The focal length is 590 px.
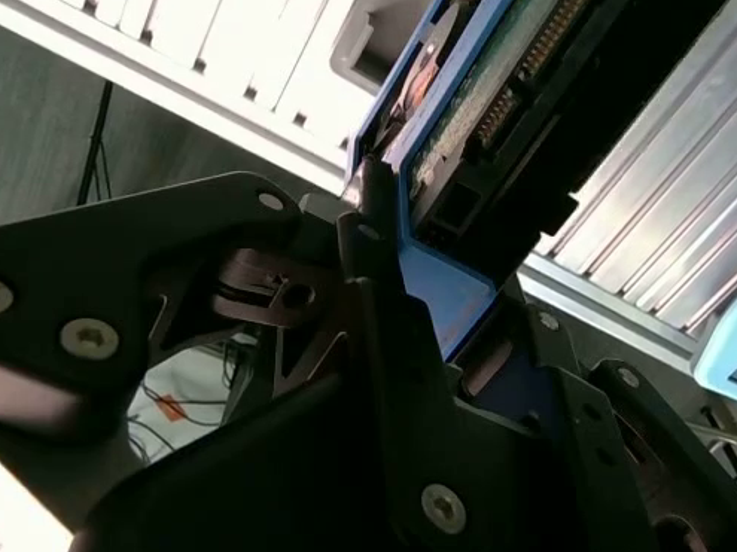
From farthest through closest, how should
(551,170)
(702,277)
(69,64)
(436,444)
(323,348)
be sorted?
(69,64) > (702,277) > (551,170) > (323,348) > (436,444)

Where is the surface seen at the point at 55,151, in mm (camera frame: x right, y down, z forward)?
(-692, -277, 1311)

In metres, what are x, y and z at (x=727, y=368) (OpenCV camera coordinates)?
(0.316, 0.081, 0.508)

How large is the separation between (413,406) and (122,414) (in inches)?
1.42

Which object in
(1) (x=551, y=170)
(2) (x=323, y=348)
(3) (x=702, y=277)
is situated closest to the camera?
(2) (x=323, y=348)

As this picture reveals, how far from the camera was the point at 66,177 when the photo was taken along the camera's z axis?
1.343 m

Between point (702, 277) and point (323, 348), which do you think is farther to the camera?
point (702, 277)

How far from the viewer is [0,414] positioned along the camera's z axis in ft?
0.220

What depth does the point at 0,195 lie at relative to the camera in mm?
1373

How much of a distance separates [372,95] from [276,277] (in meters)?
0.338

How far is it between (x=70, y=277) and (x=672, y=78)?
0.453 m

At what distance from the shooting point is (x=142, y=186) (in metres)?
1.342

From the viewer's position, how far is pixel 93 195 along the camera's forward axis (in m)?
1.286

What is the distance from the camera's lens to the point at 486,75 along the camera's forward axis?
12.9 cm

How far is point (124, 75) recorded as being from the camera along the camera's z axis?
16.65 inches

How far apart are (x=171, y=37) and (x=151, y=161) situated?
965 mm

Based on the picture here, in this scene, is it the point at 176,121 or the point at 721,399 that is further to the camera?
the point at 721,399

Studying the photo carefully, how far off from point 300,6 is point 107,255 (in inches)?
14.35

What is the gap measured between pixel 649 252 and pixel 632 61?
1.414 ft

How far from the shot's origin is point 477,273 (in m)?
0.133

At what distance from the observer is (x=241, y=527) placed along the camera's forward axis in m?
0.061

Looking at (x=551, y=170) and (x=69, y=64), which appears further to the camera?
(x=69, y=64)

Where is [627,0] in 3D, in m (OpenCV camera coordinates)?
(0.048, -0.051, 0.106)
